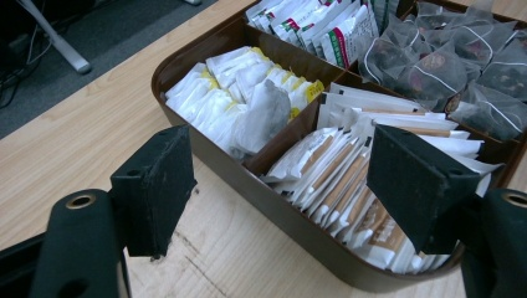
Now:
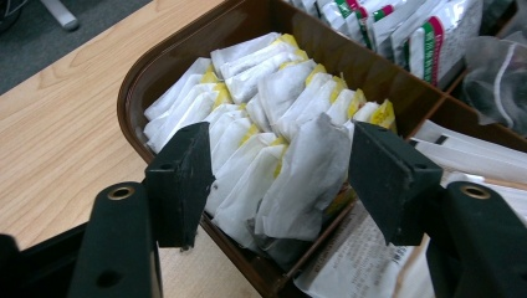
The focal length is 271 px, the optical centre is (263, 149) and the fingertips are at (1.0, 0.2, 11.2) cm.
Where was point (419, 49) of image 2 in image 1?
[329, 46]
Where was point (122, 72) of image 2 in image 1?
[145, 80]
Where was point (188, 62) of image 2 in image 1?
[191, 65]
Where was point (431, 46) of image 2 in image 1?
[337, 44]
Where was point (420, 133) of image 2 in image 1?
[329, 90]
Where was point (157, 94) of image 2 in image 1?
[173, 83]
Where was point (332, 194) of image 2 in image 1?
[279, 128]
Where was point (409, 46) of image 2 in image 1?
[321, 44]
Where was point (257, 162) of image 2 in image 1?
[236, 119]
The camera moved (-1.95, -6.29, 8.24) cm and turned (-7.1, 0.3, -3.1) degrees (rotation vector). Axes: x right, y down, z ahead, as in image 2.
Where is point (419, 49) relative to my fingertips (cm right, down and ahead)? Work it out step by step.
Match in image 1: (329, 46)
Lens distortion: small
With the camera's turn undone = (329, 46) rotated by (7.1, -0.3, 3.1) degrees = (338, 10)
Shift in x = 338 - 419 = -81 px
Pixels from centre = 338 - 263 = 75 px
Depth = (focal length * move right - pixels from centre * move ahead) / shift = (271 * (-1.95) - 75 * 8.24) / (-81) = (-528.45 - 618) / (-81) = -1146.45 / (-81) = 14.2 cm
Right of the camera = (x - centre x) * depth / focal length = (419 - 263) * 14.2 / 271 = 8.2 cm
Down from the camera = (y - centre y) * depth / focal length = (49 - 149) * 14.2 / 271 = -5.2 cm
Offset = (right, down, depth) - fingertips = (8.2, -5.2, 14.2) - (1.0, 0.2, 11.2) = (7.2, -5.4, 3.0) cm
If I closed now, would that point be between the fingertips? no
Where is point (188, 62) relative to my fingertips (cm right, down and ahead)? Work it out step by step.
Match in image 1: (191, 65)
Lens distortion: small
With the camera's turn undone = (191, 65) rotated by (7.1, -0.3, 3.1) degrees = (192, 22)
Shift in y = 22 - 62 = -40 px
Pixels from centre = 22 - 149 = -127 px
Depth = (focal length * move down - pixels from centre * move ahead) / shift = (271 * (-6.29) - (-127) * 8.24) / (-40) = (-1704.59 - (-1046.48)) / (-40) = -658.11 / (-40) = 16.5 cm
Right of the camera = (x - centre x) * depth / focal length = (188 - 263) * 16.5 / 271 = -4.6 cm
Down from the camera = (y - centre y) * depth / focal length = (62 - 149) * 16.5 / 271 = -5.3 cm
Offset = (right, down, depth) - fingertips = (-4.6, -5.3, 16.5) - (1.0, 0.2, 11.2) = (-5.6, -5.5, 5.3) cm
If I closed now, would that point be between the fingertips? no
